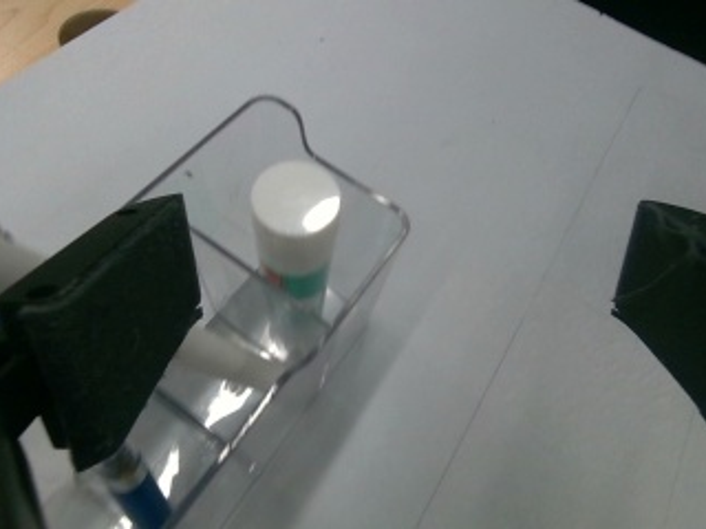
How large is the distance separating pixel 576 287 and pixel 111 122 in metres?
0.26

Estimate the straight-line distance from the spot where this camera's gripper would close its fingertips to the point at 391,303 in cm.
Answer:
12.7

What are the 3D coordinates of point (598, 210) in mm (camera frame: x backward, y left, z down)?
(-272, -144, -32)

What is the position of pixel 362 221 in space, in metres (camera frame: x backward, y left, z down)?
(-0.168, -0.004, -0.015)

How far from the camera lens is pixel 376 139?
0.912ft

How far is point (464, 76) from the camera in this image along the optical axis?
12.23 inches

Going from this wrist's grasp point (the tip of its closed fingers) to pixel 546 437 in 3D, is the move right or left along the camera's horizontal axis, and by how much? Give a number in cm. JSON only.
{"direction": "right", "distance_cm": 7.7}

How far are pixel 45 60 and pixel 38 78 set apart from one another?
0.54 inches

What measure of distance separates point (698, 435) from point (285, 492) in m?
0.19

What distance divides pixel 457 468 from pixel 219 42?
0.28m

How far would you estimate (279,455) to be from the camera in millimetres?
197

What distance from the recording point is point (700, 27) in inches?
15.09

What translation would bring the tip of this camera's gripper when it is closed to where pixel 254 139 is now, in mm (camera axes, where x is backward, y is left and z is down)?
(-53, 42, -37)

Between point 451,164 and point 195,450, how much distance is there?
0.20 metres

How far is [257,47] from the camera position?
0.30 m

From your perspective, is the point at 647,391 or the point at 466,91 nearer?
the point at 647,391

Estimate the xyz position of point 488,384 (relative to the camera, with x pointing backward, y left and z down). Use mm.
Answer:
(-219, -63, 56)

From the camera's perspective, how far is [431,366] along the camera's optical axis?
0.22 m

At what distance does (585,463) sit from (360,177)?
178mm

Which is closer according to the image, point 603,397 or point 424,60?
point 603,397

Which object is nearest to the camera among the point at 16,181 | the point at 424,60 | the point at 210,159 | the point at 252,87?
the point at 210,159

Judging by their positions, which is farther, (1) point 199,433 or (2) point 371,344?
(2) point 371,344

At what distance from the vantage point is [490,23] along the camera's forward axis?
33.9cm

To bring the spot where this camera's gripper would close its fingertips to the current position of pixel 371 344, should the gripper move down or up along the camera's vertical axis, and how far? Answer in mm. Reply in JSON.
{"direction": "down", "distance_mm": 42}

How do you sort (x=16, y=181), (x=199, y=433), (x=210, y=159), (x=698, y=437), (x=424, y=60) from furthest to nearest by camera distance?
(x=424, y=60), (x=16, y=181), (x=698, y=437), (x=199, y=433), (x=210, y=159)

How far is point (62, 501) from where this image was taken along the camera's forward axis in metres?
0.18

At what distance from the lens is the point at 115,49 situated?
0.943 ft
